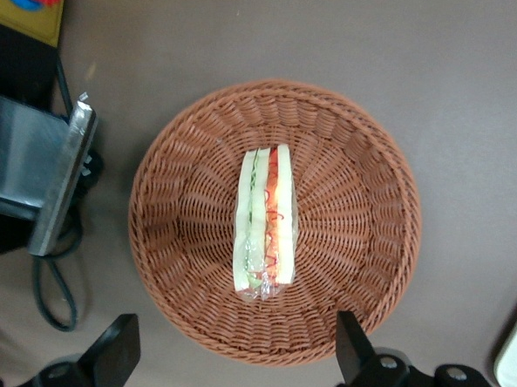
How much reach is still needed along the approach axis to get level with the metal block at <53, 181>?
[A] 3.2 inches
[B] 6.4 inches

[B] 6.4 inches

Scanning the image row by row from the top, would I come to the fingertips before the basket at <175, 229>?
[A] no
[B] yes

[A] no

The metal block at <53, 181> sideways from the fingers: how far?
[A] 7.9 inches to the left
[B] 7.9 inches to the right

[A] 7.9 inches to the left

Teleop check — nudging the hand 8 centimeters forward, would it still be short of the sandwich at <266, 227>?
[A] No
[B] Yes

[B] Yes

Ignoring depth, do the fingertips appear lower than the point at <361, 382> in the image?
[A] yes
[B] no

[B] no

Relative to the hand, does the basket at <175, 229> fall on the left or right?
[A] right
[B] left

[B] left

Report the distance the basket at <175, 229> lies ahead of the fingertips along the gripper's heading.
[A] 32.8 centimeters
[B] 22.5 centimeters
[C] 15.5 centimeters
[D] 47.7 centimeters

[B] 22.5 centimeters

